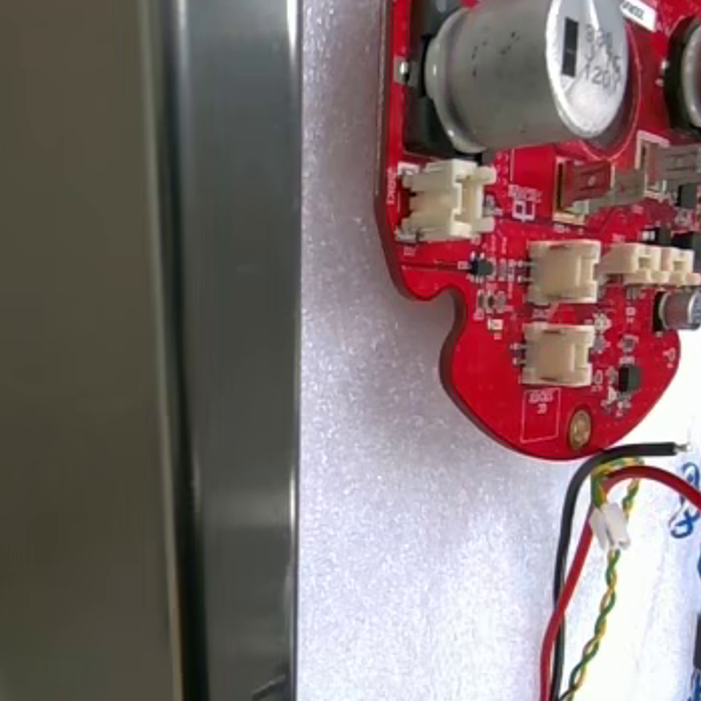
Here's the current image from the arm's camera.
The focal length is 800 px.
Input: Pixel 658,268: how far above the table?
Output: about 0.018 m
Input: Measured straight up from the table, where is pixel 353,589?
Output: about 0.000 m
